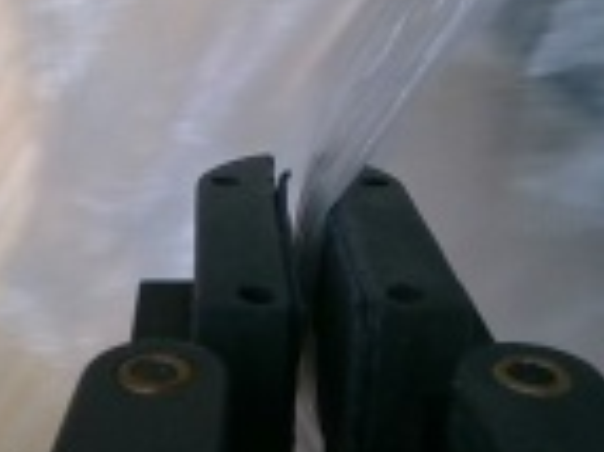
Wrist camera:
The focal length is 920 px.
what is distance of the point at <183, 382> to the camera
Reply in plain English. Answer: That's 7.3 centimetres.
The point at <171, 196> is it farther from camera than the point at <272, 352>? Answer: yes
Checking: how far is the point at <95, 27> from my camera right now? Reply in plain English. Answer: 17.7 centimetres or so.
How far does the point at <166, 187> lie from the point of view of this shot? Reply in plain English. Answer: Around 17.0 centimetres.
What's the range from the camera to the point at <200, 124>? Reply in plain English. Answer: 16.8 centimetres.
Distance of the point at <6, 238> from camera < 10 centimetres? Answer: no
